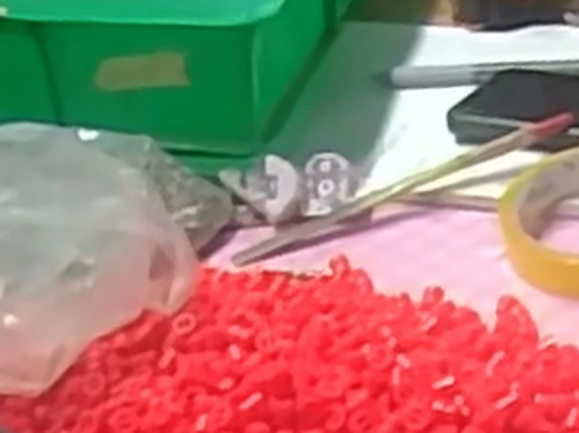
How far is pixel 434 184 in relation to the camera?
0.617 m

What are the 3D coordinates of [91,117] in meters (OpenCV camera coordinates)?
(-0.112, -0.056, 0.697)

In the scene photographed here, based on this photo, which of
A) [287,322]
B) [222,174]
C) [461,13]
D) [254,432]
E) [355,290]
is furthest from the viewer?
[461,13]

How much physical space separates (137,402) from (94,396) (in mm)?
28

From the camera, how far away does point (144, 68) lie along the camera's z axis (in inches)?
26.00

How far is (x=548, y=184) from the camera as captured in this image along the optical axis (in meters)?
0.583

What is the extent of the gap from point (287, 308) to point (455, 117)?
19.5cm

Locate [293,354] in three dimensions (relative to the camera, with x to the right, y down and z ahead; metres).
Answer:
(0.001, 0.052, 0.468)

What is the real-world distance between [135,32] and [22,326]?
0.756 feet

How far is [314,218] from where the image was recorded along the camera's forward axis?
0.625 m

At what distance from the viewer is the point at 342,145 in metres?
0.767

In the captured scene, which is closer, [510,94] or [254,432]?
[254,432]

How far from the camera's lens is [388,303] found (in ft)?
1.724

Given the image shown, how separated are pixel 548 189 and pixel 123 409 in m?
0.238

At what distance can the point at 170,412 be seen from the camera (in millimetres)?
440

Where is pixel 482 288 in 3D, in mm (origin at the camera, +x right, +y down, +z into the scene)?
(84, 32, 543)

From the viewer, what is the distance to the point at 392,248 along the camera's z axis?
1.940 ft

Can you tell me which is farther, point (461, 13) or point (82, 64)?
point (461, 13)

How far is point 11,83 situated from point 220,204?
0.500ft

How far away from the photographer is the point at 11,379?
0.465 meters

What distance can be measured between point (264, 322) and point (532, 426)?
11.6cm

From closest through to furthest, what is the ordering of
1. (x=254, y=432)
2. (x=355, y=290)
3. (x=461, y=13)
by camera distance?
(x=254, y=432)
(x=355, y=290)
(x=461, y=13)
